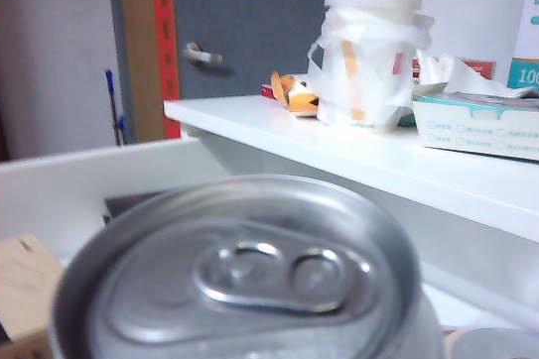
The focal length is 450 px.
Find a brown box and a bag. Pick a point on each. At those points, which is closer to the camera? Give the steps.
Brown box: pixel (18, 284), depth ≈ 32.8 cm
Bag: pixel (370, 55), depth ≈ 41.2 cm
Comparison: 32.8 < 41.2
Closer: brown box
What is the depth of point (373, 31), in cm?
40.2
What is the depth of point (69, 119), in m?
1.992
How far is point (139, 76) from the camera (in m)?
1.661
